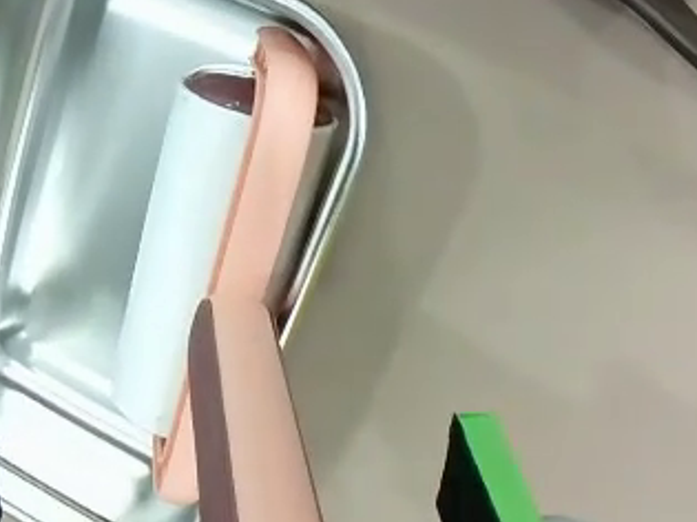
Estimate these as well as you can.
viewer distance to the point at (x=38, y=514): 23.8 cm
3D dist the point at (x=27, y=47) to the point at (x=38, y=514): 15.2 cm
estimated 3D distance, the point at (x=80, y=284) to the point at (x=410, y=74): 13.5 cm
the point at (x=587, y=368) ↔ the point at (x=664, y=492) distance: 5.4 cm
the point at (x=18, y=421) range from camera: 27.0 cm
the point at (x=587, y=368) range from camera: 24.0 cm
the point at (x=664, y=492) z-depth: 24.7 cm
